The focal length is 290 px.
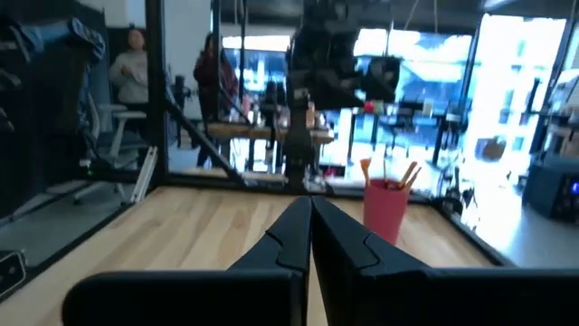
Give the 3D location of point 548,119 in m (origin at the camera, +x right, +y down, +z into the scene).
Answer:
(3.181, -0.490, 3.549)

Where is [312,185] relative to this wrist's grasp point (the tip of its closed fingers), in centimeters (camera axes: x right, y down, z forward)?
(5.7, 4.9, 69.5)

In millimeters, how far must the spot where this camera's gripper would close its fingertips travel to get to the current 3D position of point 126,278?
80

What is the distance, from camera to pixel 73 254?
47.4 centimetres

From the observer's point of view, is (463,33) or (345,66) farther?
(463,33)

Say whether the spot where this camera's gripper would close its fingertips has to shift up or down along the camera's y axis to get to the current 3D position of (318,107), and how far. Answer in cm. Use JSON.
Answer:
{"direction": "up", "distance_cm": 9.5}

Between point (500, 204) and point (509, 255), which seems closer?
point (509, 255)

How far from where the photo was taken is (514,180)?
386.4 centimetres

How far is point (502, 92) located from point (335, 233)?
544.5 centimetres

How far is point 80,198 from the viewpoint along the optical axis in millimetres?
2664

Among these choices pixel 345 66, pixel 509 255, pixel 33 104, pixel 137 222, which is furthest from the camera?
pixel 33 104

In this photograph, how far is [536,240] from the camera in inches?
97.89

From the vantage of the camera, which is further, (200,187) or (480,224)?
(480,224)

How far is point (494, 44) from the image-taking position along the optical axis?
427.6 centimetres

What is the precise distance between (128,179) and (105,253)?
1.178 feet

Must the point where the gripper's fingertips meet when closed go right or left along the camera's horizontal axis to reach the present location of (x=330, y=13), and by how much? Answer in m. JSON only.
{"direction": "right", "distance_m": 0.056}

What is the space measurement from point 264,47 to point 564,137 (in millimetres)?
3772

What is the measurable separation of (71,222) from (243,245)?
2.380 metres

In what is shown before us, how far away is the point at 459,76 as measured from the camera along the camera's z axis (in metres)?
4.493

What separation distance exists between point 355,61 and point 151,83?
0.515 metres

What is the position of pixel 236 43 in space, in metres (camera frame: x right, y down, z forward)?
(-0.739, -1.698, 4.258)

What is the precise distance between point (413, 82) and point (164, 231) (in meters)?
4.852

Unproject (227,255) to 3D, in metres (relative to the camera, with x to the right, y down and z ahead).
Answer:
(-0.102, 0.162, 0.500)

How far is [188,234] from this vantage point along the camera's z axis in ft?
1.843

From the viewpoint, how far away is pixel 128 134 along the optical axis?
2.654m

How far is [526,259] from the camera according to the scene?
2.182 metres

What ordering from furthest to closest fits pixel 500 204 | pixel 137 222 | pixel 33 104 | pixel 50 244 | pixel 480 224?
pixel 500 204 → pixel 480 224 → pixel 33 104 → pixel 50 244 → pixel 137 222
